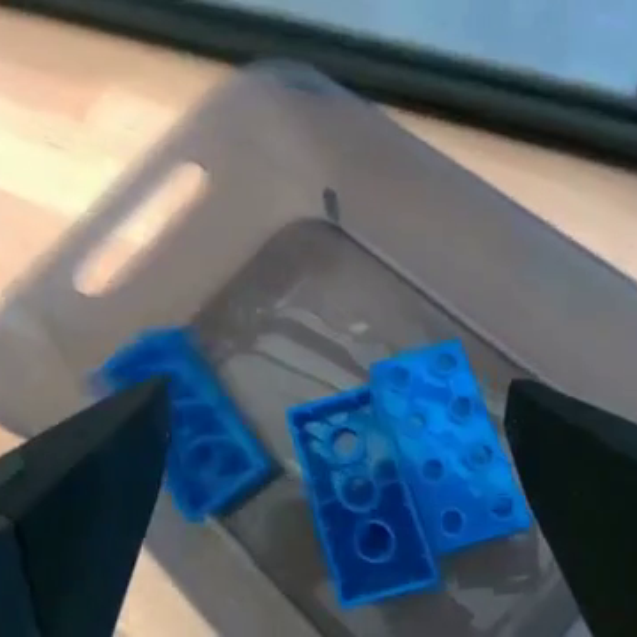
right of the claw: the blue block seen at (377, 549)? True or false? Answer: True
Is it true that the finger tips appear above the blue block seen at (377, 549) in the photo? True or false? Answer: True
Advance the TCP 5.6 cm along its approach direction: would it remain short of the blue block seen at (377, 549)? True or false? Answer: False
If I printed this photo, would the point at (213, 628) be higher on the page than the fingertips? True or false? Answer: False
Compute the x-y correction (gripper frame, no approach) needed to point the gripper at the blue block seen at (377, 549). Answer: Right: 1.7 cm; down: 6.5 cm
